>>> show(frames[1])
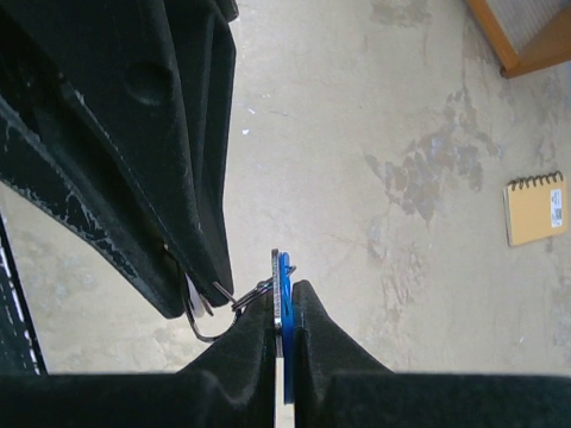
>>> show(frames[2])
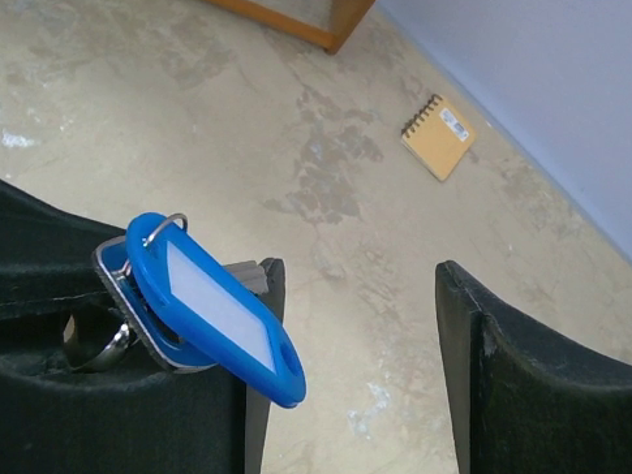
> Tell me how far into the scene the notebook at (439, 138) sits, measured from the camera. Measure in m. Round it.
0.66m
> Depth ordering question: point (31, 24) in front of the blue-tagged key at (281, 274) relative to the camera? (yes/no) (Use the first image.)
yes
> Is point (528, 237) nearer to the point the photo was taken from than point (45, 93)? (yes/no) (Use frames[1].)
no
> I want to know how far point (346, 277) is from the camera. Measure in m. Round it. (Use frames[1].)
0.52m
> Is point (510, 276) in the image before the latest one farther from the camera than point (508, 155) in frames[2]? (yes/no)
no
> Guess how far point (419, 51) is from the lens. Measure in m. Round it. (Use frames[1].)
0.55m
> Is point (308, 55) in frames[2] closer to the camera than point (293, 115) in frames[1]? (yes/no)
no
